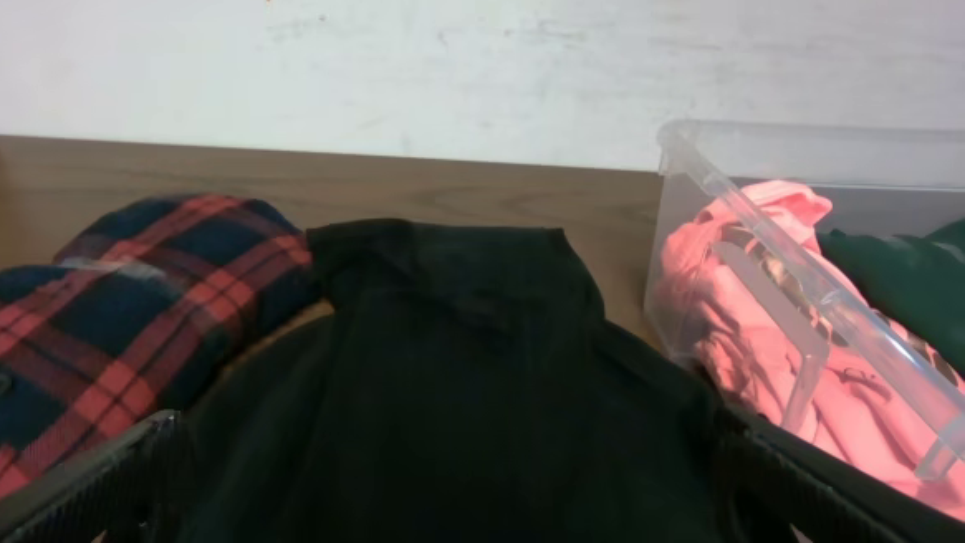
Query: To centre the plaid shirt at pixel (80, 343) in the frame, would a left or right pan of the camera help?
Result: left
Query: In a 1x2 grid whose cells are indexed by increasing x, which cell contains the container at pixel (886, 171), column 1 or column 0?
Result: column 1
